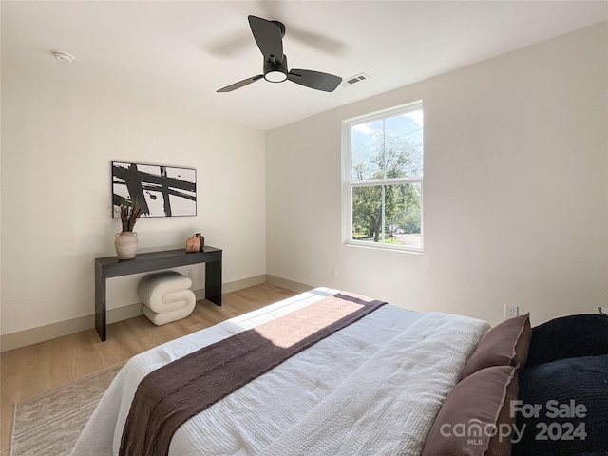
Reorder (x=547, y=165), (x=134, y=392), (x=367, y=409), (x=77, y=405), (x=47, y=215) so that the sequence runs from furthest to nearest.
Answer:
(x=47, y=215)
(x=547, y=165)
(x=77, y=405)
(x=134, y=392)
(x=367, y=409)

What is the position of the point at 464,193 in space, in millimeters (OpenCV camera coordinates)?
(1538, -333, 2547)

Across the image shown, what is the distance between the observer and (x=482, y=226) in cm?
246

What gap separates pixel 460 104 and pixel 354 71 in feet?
3.46

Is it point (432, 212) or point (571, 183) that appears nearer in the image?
point (571, 183)

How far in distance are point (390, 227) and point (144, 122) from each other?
3.23 meters

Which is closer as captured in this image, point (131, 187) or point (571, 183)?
point (571, 183)

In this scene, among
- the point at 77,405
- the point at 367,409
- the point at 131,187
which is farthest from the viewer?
the point at 131,187

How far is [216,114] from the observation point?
3678 millimetres

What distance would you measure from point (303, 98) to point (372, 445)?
3.23 m

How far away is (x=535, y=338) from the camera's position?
1.16m

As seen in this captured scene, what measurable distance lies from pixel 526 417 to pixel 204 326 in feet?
9.51

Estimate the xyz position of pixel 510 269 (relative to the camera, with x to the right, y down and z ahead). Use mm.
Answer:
(1816, 363, 2330)

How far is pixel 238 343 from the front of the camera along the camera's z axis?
1402mm

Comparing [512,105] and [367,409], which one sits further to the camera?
[512,105]

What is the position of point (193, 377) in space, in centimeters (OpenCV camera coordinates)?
(-47, 63, 112)

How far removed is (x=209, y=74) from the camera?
256cm

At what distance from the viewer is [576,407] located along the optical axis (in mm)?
682

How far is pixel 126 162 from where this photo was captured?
3.07 metres

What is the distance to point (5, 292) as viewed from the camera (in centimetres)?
243

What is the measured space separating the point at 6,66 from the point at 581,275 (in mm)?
5073

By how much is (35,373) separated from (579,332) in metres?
3.47

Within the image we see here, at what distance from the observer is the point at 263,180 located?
15.0 feet
